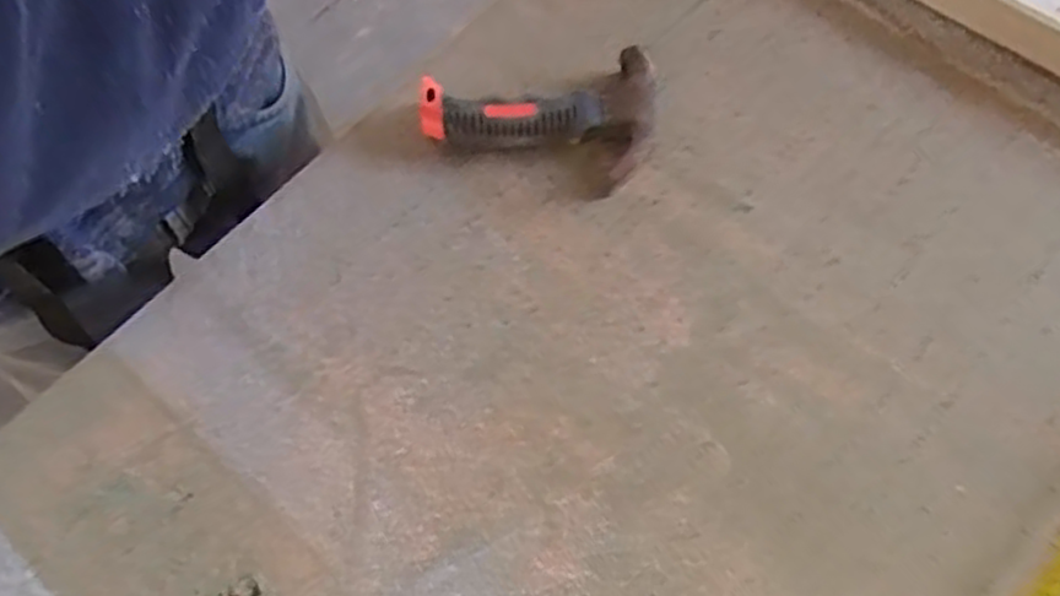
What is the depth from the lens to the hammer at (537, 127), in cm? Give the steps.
Opposite edges: (420, 128), (656, 93)
True size across the line of sight ≈ 16.1 cm
Size in the image = sqrt((656 - 420)^2 + (128 - 93)^2) = 239 px
Focal length ≈ 880 px
Distance from the camera = focal length * true size / size in the image = 880 * 16.1 / 239 = 59.3 cm
